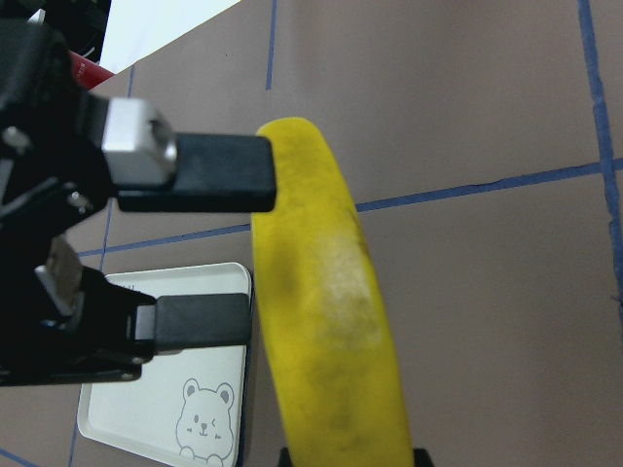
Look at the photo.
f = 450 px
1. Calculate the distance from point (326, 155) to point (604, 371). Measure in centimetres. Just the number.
30.7
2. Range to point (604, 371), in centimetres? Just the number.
34.1
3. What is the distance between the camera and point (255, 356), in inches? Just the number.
22.0
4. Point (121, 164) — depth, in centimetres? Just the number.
12.5
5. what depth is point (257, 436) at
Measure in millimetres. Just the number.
530
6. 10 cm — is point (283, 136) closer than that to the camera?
No
